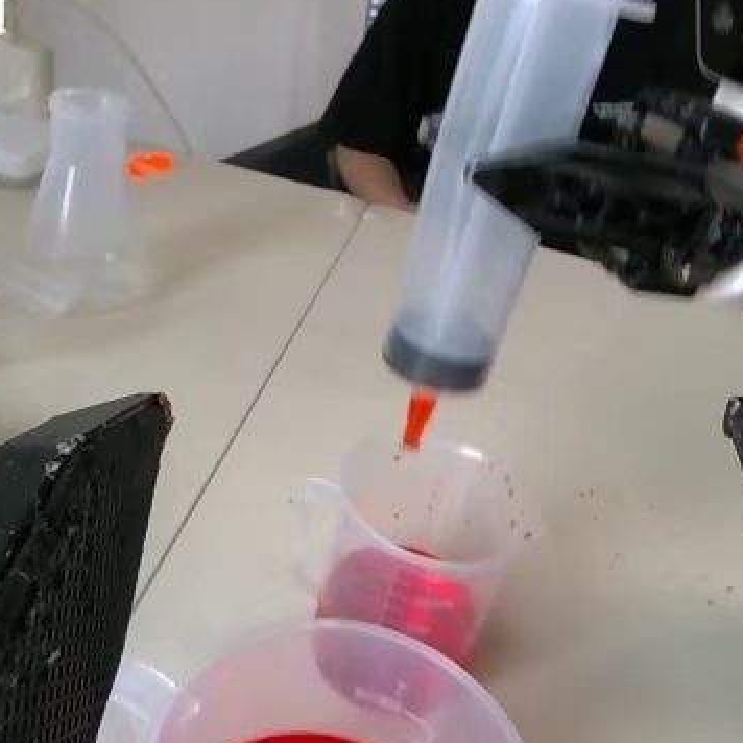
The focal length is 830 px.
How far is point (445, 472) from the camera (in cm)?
34.2
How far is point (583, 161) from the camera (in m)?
0.23
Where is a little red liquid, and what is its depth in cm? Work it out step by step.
Pixel: (376, 587)
Opposite edges: (328, 576), (474, 624)
Size in pixels = √((474 - 328)² + (624 - 576)²) = 154 px
Physical size ≈ 5.8 cm
Distance = focal length × physical size / size in pixels = 830 × 5.8 / 154 = 31.3 cm
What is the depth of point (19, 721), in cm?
6.2
